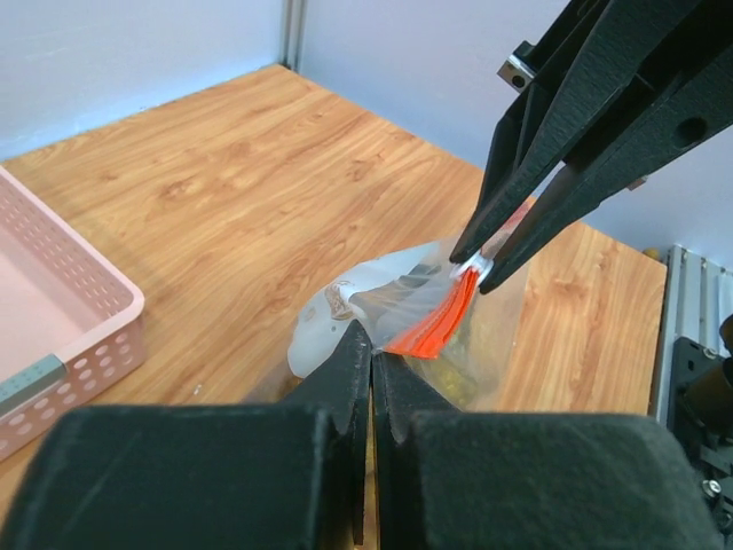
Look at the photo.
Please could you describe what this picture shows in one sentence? Black gripper fingers hold a clear plastic bag with an orange strip and a white slider above a wood-grain table, with a pink perforated basket to the left.
Estimate the distance between the camera and pixel x=653, y=54. Tell me briefly. Close to 5 inches.
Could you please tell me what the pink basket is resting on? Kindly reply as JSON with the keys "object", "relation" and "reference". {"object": "pink basket", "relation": "on", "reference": "wooden table"}
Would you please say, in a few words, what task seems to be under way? Opening or closing a zip bag
How do the white slider at x=486, y=268 and pixel x=23, y=433 compare, which is closer to the camera? Tell me briefly. The closer one is the white slider at x=486, y=268.
